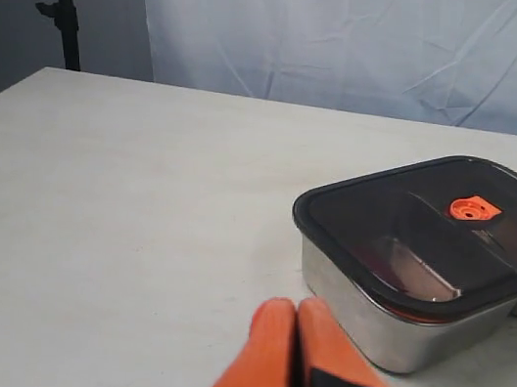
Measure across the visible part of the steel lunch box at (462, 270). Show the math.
Actual span ≈ 14.5 cm
Edges: (411, 165), (492, 331)
Span in pixels = √((492 - 411)² + (331 - 165)²) = 185 px
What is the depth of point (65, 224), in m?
0.411
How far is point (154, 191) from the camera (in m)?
0.465
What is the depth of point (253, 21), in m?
0.685
